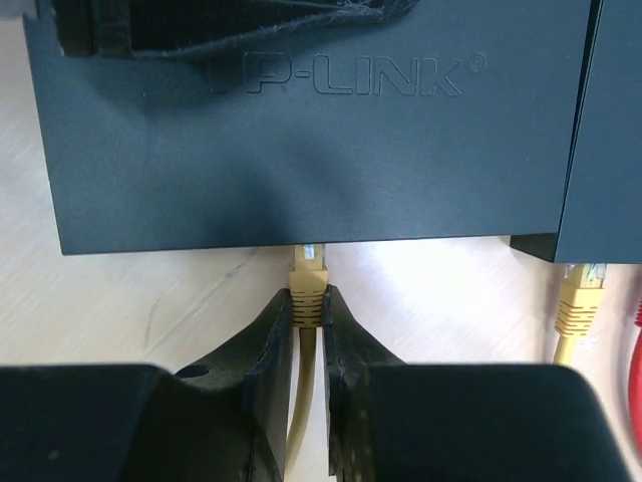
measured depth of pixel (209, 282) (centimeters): 14.0
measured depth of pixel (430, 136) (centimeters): 11.6
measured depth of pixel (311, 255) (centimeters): 13.2
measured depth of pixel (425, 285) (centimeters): 15.3
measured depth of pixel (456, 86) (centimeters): 11.4
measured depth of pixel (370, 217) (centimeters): 11.8
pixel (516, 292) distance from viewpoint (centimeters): 15.9
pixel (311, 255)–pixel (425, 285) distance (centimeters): 5.0
